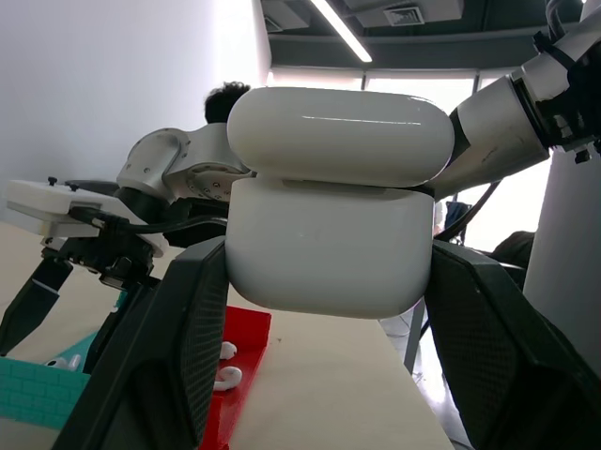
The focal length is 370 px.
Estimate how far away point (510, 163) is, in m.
0.275
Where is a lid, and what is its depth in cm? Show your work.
Pixel: (340, 134)
Edge pixels: (227, 128), (453, 144)
Size in pixels = √((453 - 227)² + (144 - 128)²) = 227 px
True size ≈ 5.0 cm
Depth = focal length × true size / size in pixels = 370 × 5.0 / 227 = 8.1 cm
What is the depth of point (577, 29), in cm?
24.2
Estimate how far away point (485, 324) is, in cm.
6.5
